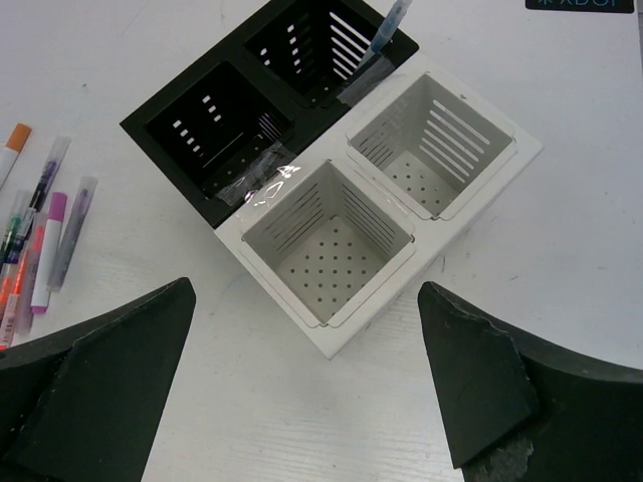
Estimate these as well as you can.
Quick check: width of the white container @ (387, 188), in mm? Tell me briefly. It's about 105 mm across.
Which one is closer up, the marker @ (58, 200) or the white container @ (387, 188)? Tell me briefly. The white container is nearer the lens.
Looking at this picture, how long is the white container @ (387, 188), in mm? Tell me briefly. 183 mm or so.
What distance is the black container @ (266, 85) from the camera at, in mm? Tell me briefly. Somewhere near 268 mm.
